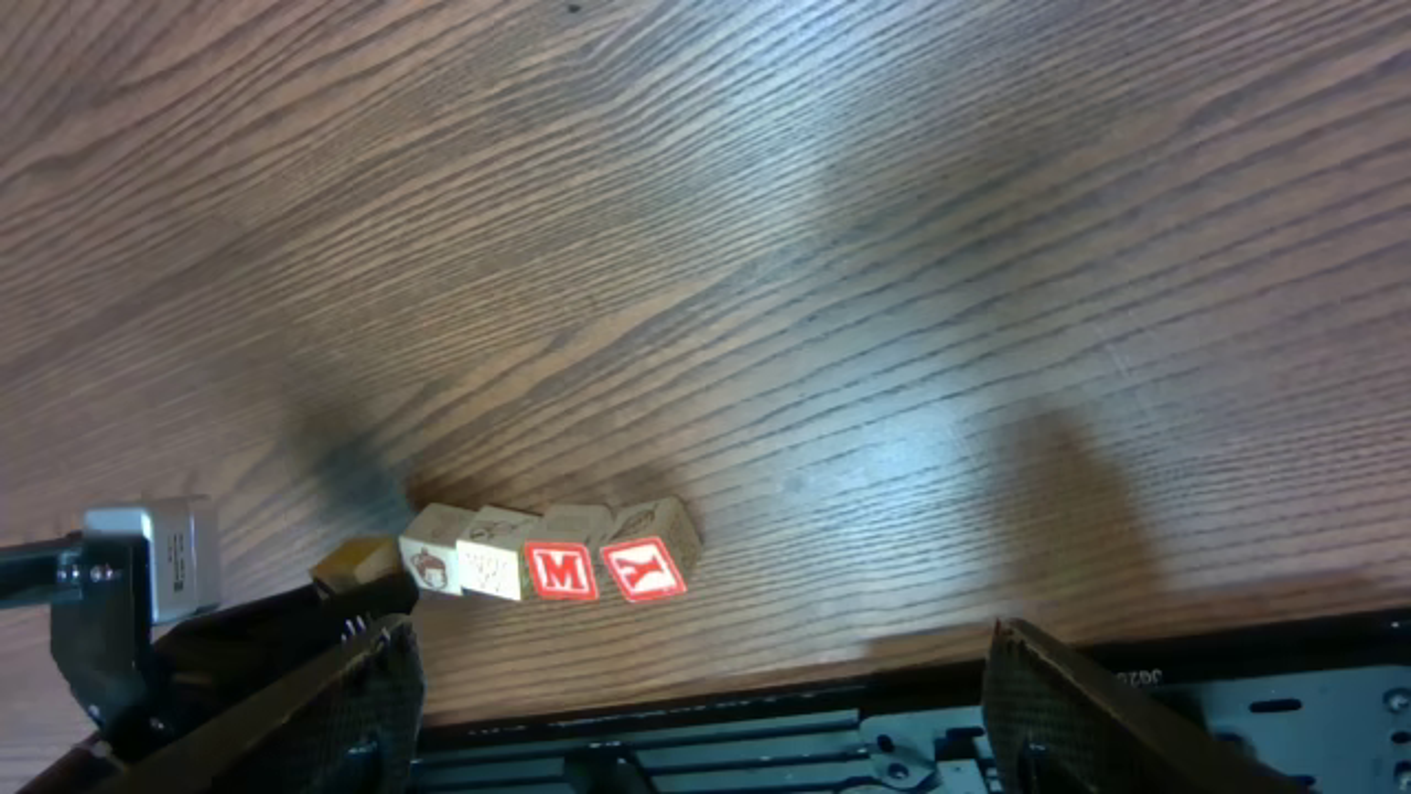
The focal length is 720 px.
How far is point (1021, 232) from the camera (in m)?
0.236
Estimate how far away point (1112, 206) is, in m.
0.226
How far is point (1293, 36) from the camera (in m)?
0.197
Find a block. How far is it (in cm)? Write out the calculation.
Pixel: (649, 552)
Opposite edges: (605, 563), (697, 540)
Apparent size = √((697 - 605)² + (563 - 540)²) = 95 px
Physical size ≈ 4.2 cm
Distance = focal length · physical size / apparent size = 720 · 4.2 / 95 = 31.8 cm
